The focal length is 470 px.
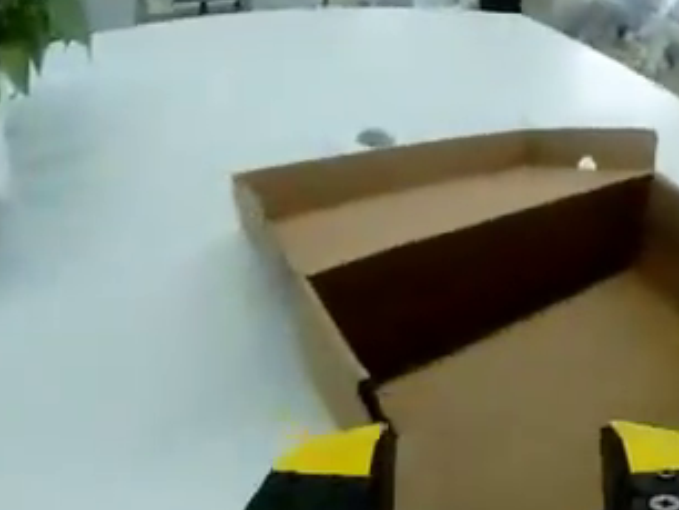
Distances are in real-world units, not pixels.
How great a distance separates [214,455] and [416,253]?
0.16 metres

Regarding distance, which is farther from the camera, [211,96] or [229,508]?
[211,96]

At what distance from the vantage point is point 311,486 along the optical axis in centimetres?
9.0

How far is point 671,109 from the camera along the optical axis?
2.155 feet

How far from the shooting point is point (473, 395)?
0.865ft

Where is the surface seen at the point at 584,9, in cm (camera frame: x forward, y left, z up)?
(339.1, -208.0, 225.9)

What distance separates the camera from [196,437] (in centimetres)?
24.8

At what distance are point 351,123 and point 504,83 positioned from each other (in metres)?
0.30

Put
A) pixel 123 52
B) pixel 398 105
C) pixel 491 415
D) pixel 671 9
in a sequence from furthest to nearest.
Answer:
1. pixel 671 9
2. pixel 123 52
3. pixel 398 105
4. pixel 491 415

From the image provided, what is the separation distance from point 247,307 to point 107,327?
4.24 inches

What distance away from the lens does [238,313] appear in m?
0.32

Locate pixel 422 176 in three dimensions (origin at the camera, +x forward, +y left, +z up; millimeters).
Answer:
(397, -71, 68)

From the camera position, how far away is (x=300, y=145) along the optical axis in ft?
1.58

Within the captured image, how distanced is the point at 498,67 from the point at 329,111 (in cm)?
34.9

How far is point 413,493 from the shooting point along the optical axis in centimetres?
22.0

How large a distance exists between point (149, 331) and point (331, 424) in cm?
14.0

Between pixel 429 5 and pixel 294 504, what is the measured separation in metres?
2.63

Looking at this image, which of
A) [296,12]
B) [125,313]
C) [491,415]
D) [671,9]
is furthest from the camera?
[671,9]

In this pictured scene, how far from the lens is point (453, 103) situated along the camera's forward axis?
57.9cm

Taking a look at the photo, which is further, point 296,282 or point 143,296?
point 143,296

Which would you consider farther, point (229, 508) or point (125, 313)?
point (125, 313)

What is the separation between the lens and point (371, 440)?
105mm

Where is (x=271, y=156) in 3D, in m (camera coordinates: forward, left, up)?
(0.463, 0.071, 0.096)
